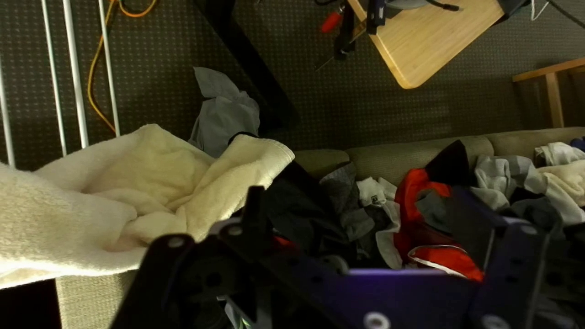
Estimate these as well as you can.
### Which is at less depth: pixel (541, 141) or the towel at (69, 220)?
The nearer one is the towel at (69, 220).

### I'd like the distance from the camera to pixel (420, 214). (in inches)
Roughly 35.6 inches from the viewpoint.

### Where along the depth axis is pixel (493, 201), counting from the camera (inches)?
That's 38.6 inches.

